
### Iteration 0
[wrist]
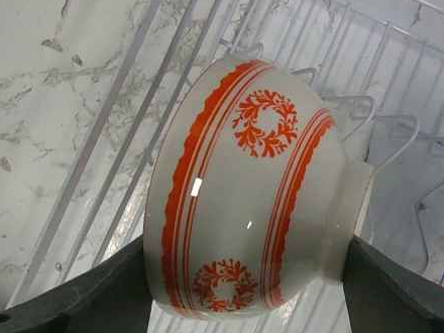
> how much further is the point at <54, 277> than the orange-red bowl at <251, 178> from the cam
The gap is 16.1 cm.

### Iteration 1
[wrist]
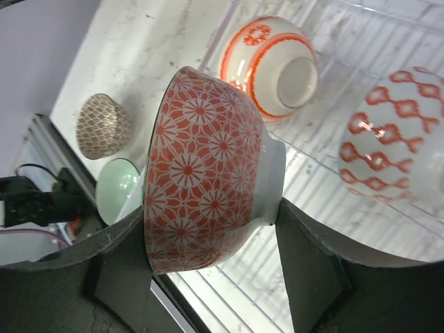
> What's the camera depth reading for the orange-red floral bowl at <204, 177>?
Roughly 10.8 cm.
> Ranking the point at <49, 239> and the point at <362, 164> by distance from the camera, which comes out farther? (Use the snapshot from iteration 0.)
The point at <49, 239> is farther.

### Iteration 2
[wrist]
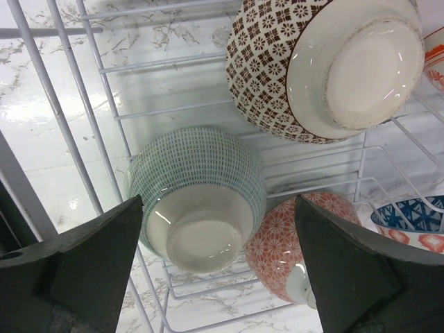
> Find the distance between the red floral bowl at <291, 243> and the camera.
21.5 cm or so.
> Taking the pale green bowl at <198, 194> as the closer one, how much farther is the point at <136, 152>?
5.5 cm, approximately.
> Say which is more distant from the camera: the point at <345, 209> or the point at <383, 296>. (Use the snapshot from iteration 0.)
My answer is the point at <345, 209>.
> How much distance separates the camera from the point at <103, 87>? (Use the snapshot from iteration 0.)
It's about 29.5 cm away.
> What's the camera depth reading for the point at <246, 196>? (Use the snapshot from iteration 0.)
It's about 12.1 cm away.
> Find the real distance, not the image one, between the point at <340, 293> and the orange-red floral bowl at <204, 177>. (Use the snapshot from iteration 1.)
Around 6.1 cm, point to point.
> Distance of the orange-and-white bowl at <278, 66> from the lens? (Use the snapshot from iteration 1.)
It's 24.2 cm away.
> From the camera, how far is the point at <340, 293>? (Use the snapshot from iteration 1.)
It's roughly 6.7 cm from the lens.
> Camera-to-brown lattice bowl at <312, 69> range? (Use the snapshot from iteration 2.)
Roughly 12.7 cm from the viewpoint.
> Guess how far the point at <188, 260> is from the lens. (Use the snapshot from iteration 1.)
Estimated at 11.6 cm.
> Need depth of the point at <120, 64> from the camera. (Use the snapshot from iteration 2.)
Roughly 18.5 cm.
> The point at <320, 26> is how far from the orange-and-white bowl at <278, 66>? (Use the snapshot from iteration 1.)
They're about 15.5 cm apart.
